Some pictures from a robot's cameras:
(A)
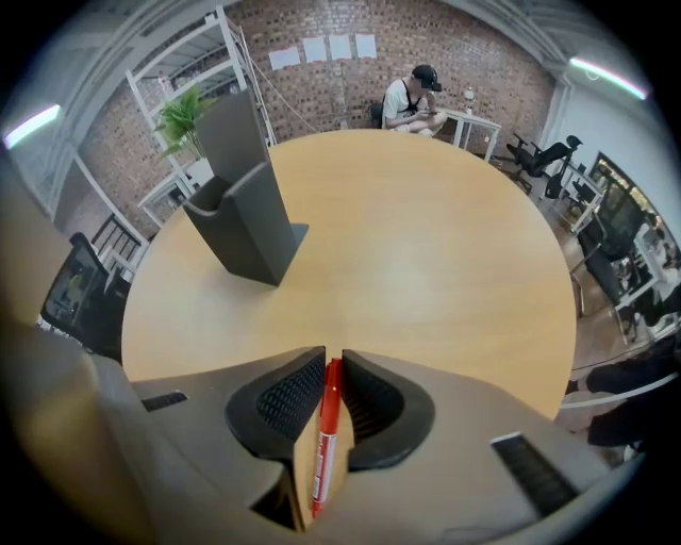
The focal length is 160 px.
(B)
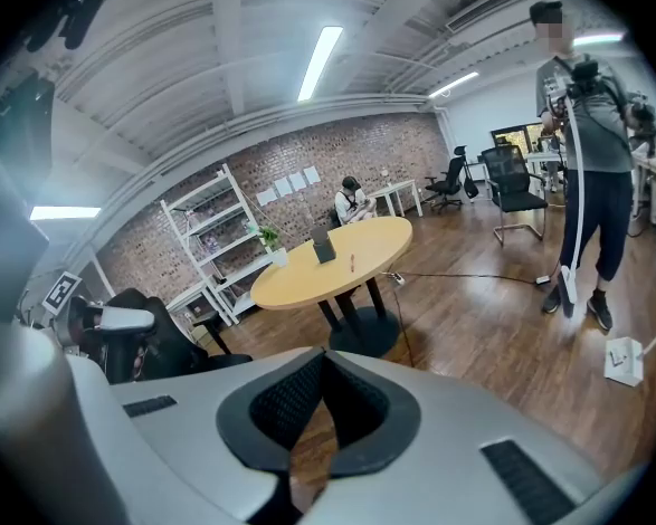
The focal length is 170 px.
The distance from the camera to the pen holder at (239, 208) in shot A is 3.9 inches.
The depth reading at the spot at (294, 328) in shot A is 5.2 inches.
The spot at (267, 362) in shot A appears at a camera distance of 3.1 inches.
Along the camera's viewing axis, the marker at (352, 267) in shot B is 24.0 inches out.
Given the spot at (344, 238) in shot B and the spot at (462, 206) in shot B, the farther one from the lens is the spot at (462, 206) in shot B.
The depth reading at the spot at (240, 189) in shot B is 94.2 inches.
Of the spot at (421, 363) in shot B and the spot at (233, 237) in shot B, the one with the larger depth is the spot at (233, 237) in shot B.
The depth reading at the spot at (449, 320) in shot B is 37.5 inches.
